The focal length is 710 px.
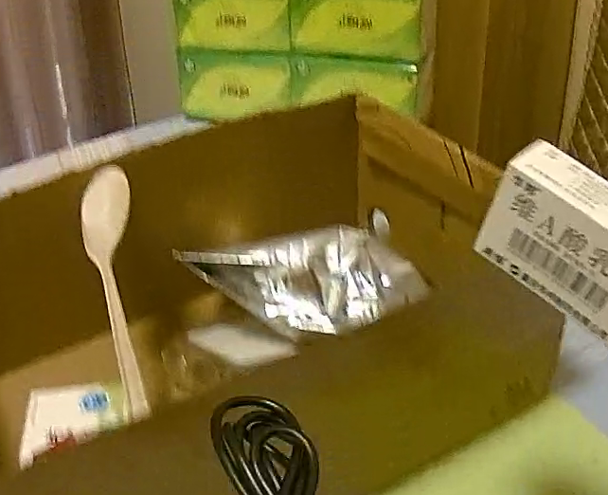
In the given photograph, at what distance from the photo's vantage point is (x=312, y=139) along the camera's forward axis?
1.607 feet

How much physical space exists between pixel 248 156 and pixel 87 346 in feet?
0.549

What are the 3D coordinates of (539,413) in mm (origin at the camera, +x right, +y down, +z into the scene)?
(143, 97, 404)

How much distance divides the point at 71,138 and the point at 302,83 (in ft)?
3.329

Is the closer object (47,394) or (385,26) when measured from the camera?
(47,394)

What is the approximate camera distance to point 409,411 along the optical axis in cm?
33.2

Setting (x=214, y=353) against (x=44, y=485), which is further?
(x=214, y=353)

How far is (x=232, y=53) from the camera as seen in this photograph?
730 mm

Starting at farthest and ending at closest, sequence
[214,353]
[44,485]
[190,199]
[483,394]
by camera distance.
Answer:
[190,199], [214,353], [483,394], [44,485]

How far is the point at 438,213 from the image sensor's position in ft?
1.480

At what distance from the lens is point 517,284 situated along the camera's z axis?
33.0 cm

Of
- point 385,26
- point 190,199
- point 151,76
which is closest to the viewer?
point 190,199

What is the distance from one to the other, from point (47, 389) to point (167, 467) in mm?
206

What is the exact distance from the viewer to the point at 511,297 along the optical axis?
0.333 metres

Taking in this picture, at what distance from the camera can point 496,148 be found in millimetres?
1110

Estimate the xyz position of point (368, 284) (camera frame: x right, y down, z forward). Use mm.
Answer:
(36, 21, 399)

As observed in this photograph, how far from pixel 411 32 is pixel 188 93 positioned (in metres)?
0.255

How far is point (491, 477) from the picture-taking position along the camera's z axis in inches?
14.34

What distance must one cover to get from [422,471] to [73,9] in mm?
1375

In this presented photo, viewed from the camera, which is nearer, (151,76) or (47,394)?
(47,394)

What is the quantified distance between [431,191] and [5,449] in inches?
12.17

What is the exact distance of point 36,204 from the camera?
40.2 centimetres

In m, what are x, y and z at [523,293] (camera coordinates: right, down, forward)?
(0.108, 0.020, 0.338)
